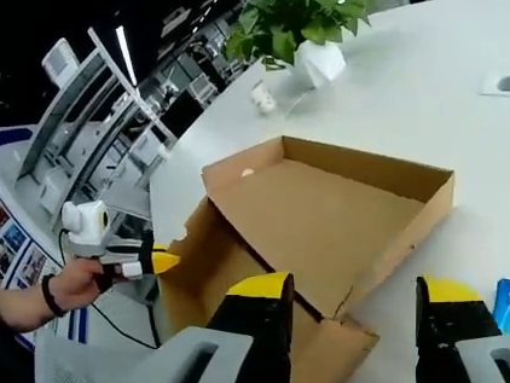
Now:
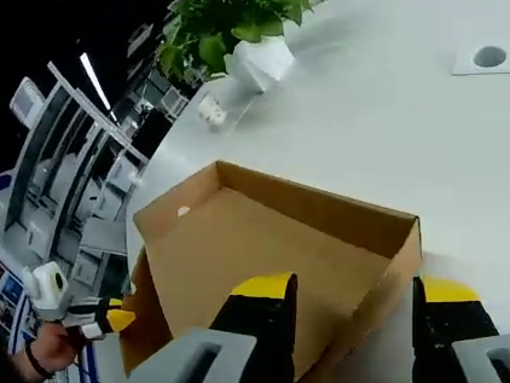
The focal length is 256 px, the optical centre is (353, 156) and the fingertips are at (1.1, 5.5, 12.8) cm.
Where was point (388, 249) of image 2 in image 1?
[425, 195]
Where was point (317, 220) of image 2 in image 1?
[369, 178]
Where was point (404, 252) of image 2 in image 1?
[438, 196]
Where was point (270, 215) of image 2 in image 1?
[327, 178]
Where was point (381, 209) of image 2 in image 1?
[424, 165]
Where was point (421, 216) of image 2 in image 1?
[455, 172]
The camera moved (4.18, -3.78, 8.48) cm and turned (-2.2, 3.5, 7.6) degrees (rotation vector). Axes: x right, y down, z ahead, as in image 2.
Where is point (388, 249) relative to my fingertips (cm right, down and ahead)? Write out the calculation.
In image 1: (425, 195)
Lens distortion: small
Without the rotation = (425, 195) rotated by (2.2, -3.5, -7.6) degrees = (412, 176)
Disparity in y = 176 − 249 = -73 px
Pixels from centre = 176 − 156 = 20 px
Depth = (focal length × move down − pixels from centre × move ahead) / disparity = (256 × (-3.78) − 20 × 8.48) / (-73) = (-967.68 − 169.6) / (-73) = -1137.28 / (-73) = 15.6 cm
Right of the camera ≈ 2.3 cm
Down from the camera ≈ 6.0 cm
From the fingertips = (right, down, depth) − fingertips = (2.3, 6.0, 15.6) − (1.1, 5.5, 12.8) = (1.2, 0.5, 2.8) cm
Between the fingers? no
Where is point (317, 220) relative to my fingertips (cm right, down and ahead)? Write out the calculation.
In image 1: (369, 178)
Lens distortion: small
Without the rotation = (369, 178) rotated by (2.2, -3.5, -7.6) degrees = (355, 167)
Disparity in y = 167 − 220 = -53 px
Pixels from centre = 167 − 156 = 11 px
Depth = (focal length × move down − pixels from centre × move ahead) / disparity = (256 × (-3.78) − 11 × 8.48) / (-53) = (-967.68 − 93.28) / (-53) = -1060.96 / (-53) = 20.0 cm
Right of the camera = (x − centre x) × depth / focal length = (317 − 353) × 20.0 / 256 = -2.8 cm
Down from the camera = (y − centre y) × depth / focal length = (220 − 156) × 20.0 / 256 = 5.0 cm
From the fingertips = (right, down, depth) − fingertips = (-2.8, 5.0, 20.0) − (1.1, 5.5, 12.8) = (-3.9, -0.5, 7.2) cm
Between the fingers? no
